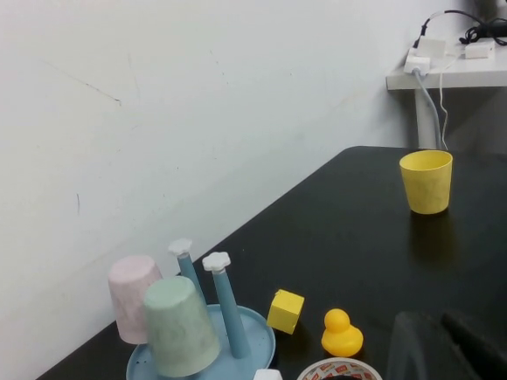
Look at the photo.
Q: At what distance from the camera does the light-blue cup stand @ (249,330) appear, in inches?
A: 26.8 in from the camera.
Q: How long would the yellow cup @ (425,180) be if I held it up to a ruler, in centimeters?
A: My estimate is 10.9 cm.
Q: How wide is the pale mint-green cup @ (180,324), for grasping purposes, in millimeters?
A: About 66 mm.
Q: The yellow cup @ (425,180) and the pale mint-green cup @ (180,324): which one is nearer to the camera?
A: Should be the pale mint-green cup.
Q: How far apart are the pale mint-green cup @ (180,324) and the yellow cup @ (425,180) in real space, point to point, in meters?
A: About 0.497 m.
